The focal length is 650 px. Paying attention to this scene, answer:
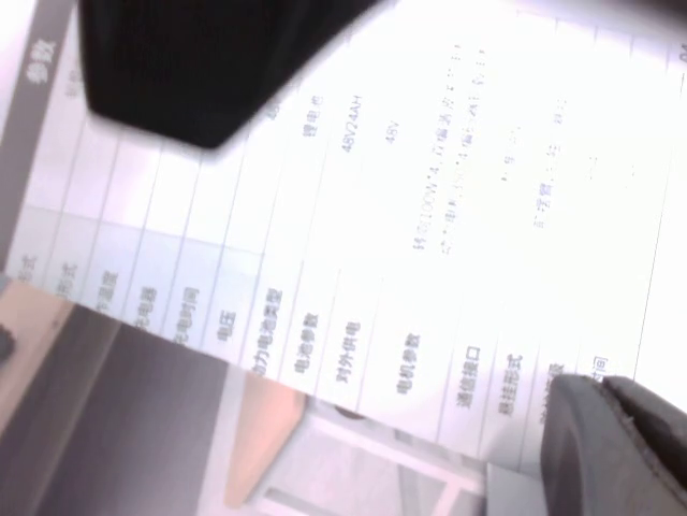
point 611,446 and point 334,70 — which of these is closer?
point 611,446

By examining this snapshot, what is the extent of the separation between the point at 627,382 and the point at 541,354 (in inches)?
0.59

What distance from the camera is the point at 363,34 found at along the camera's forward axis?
0.429 ft

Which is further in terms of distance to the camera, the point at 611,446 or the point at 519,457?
the point at 519,457

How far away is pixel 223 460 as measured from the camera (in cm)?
12.4

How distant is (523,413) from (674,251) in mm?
44

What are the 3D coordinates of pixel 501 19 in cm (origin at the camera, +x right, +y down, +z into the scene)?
(3.3, -4.9, 13.1)

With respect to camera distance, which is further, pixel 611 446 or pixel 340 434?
pixel 340 434

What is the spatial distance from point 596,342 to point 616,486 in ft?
0.145

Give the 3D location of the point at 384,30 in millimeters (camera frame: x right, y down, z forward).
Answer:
(9, -47, 131)

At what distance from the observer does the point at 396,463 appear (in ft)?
0.407

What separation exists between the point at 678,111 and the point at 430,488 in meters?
0.088

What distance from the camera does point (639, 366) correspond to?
4.67 inches

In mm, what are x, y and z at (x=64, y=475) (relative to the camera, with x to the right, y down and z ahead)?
(-52, 40, 124)

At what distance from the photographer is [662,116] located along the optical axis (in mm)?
129

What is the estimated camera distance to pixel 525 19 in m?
0.131

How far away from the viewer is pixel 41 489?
12.3 cm

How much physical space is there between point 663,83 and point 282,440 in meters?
0.102

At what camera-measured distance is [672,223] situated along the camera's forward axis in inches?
5.00

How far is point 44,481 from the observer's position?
0.405 feet
